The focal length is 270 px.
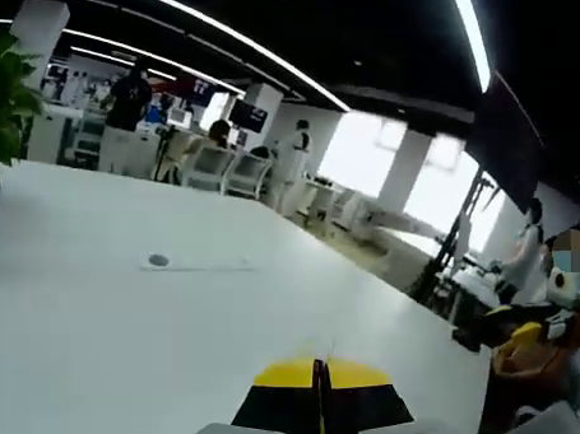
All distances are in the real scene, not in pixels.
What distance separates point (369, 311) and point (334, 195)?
4383mm

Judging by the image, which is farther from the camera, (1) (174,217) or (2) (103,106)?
(2) (103,106)

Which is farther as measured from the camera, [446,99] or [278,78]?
[278,78]

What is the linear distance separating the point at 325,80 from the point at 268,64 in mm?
1306

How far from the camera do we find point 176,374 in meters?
0.248

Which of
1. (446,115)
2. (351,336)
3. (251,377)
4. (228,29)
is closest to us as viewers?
(251,377)

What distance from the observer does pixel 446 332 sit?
1.994 feet

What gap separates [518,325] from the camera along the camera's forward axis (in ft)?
0.931

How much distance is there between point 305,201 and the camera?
202.23 inches

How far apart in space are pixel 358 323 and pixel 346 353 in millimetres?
125

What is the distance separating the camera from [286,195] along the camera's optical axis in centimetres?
390.6

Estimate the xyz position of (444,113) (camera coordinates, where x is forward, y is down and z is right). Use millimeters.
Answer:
(3606, -1714, 2426)

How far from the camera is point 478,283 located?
92.2cm

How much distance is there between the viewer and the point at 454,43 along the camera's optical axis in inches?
82.61

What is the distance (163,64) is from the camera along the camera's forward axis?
16.732 feet

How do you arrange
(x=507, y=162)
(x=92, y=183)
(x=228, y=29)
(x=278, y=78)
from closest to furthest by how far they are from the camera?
(x=92, y=183), (x=507, y=162), (x=228, y=29), (x=278, y=78)

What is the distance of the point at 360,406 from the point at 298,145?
367.2 cm

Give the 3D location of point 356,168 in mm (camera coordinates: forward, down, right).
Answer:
(5525, -1035, 1383)

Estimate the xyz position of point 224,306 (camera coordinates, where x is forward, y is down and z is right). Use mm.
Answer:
(422, 146, -110)

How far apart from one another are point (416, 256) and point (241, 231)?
1.683m

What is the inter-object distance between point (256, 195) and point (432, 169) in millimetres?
3339

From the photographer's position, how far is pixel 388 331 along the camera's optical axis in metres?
0.528
